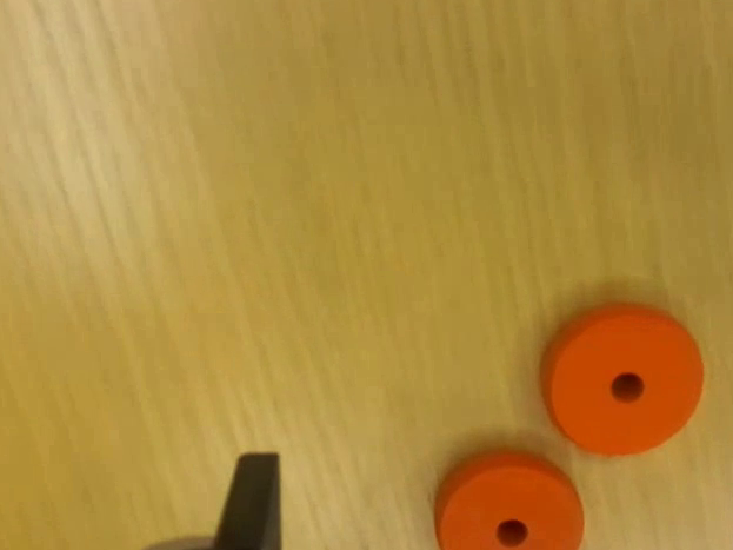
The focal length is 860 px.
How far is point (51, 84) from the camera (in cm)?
19.6
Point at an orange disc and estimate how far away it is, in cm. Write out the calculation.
Pixel: (507, 497)
Edge pixels: (435, 521), (582, 521)
Apparent size = 582 - 435 = 147 px
True size ≈ 3.6 cm
Distance from the camera = focal length × true size / apparent size = 860 × 3.6 / 147 = 21.1 cm
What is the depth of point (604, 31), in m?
0.187
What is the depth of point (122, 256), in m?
0.208
